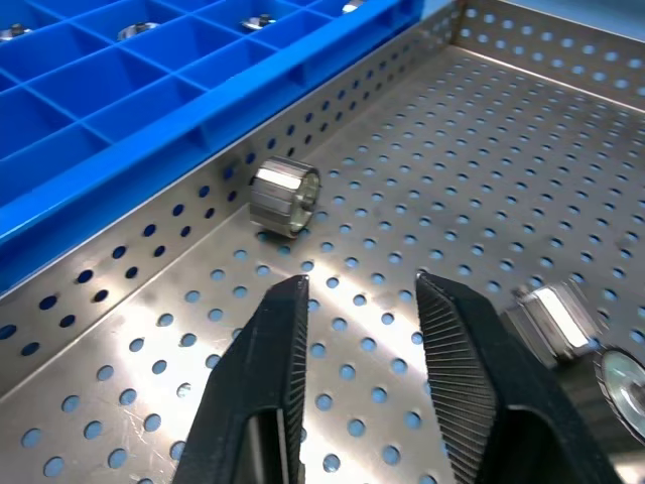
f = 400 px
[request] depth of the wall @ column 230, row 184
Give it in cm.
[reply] 21.3 cm, roughly.
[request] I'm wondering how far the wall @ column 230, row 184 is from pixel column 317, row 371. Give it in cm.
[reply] About 10.7 cm.
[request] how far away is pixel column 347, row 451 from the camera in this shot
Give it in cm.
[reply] Depth: 15.4 cm.
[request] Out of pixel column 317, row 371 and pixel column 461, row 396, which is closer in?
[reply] Pixel column 461, row 396 is nearer the lens.
